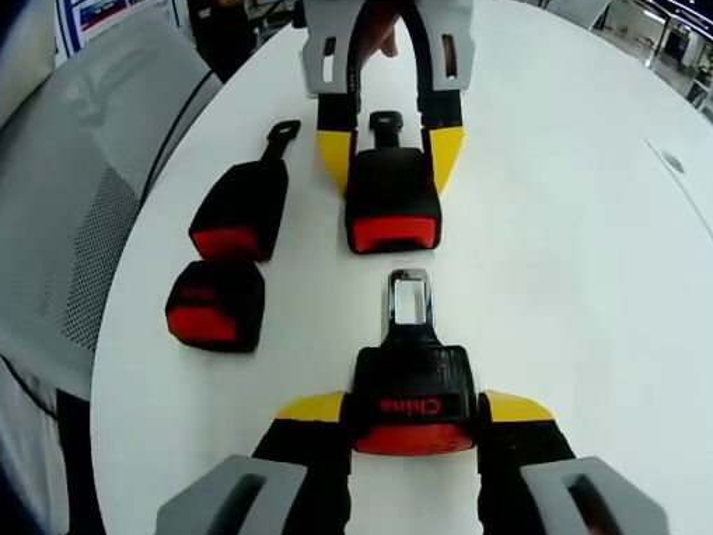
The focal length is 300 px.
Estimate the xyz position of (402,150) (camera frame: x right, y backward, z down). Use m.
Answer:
(0.028, -0.181, -0.076)

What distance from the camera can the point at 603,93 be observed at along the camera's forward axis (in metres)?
0.29

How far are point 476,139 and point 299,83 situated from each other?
0.23 metres

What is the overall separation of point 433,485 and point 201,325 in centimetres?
13.3

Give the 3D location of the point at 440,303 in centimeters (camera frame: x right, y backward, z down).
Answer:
(4.5, -15.3, 1.9)

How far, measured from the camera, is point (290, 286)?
16.8 cm

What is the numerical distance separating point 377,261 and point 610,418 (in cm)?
16.6

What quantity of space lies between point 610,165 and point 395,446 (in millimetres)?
314

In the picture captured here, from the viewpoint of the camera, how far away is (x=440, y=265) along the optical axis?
166 millimetres

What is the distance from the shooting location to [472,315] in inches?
5.80

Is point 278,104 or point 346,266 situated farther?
point 278,104

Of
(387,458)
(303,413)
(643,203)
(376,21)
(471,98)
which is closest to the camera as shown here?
(303,413)

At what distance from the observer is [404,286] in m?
0.15

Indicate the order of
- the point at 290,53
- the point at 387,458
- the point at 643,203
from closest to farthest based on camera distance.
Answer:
the point at 387,458 → the point at 643,203 → the point at 290,53

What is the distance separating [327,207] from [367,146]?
0.07m

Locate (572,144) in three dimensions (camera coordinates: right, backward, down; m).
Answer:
(0.211, -0.222, -0.127)

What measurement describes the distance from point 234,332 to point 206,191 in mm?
151

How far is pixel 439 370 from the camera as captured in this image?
0.377ft

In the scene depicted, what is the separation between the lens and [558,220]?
175 mm

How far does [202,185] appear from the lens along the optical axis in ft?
0.76

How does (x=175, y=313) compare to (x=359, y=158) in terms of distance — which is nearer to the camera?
(x=175, y=313)

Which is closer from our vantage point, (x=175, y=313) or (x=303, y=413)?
(x=303, y=413)

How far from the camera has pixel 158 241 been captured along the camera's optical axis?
0.20 m
